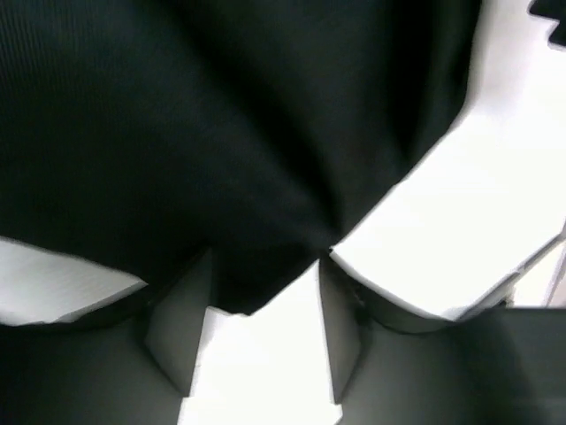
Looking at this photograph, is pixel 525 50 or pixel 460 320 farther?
pixel 525 50

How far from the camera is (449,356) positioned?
1.50 inches

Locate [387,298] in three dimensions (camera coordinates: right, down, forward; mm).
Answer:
(29, 21, 90)

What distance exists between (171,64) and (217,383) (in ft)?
0.609

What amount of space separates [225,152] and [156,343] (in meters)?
0.079

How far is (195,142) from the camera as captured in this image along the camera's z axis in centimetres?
12.9

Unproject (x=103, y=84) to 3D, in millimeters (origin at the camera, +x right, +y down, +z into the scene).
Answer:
(-53, -40, 106)

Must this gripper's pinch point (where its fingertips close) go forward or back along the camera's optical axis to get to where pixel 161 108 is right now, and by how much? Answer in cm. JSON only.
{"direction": "back", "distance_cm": 3.2}

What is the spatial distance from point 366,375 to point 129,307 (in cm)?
5.5

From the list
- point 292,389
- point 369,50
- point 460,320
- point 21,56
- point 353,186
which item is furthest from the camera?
point 292,389

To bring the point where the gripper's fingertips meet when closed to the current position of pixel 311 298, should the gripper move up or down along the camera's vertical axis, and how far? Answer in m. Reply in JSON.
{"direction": "down", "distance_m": 0.039}

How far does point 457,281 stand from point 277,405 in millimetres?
236

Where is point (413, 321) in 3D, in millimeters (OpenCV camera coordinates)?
(27, 21, 68)

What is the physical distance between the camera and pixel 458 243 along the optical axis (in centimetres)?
33.9

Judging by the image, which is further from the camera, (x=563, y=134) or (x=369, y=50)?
(x=563, y=134)

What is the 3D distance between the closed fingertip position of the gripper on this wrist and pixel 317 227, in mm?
42

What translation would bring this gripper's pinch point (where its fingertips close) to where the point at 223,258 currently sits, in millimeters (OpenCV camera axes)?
(-20, 4, 15)

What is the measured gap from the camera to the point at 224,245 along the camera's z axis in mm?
160

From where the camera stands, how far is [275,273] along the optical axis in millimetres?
182

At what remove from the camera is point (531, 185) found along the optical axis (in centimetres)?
39.0

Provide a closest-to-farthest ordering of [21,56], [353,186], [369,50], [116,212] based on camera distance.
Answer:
[21,56] → [116,212] → [369,50] → [353,186]

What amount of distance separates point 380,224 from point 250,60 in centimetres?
15.9

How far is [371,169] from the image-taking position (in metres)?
0.183

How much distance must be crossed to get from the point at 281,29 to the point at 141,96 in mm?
55

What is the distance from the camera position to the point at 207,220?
0.484 feet

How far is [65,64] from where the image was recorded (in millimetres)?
99

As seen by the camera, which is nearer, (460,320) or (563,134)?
(460,320)
